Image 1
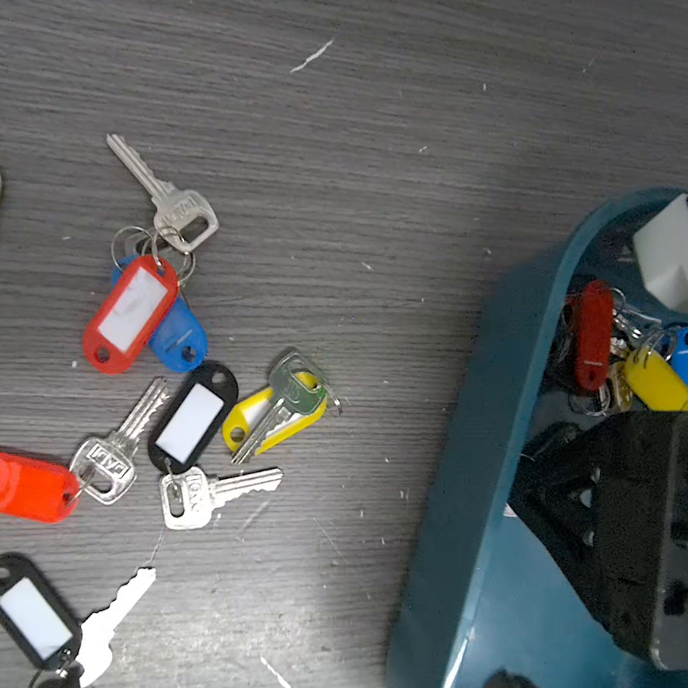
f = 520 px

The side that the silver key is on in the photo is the left.
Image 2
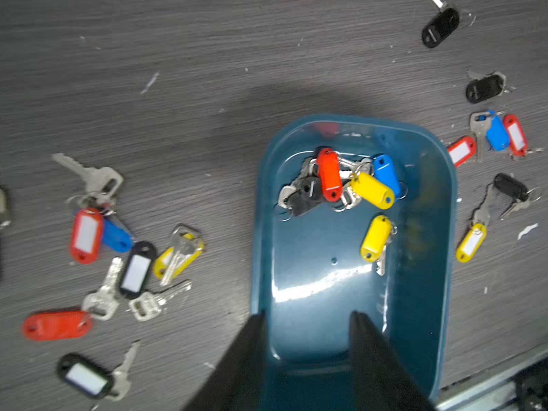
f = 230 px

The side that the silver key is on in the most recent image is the left.
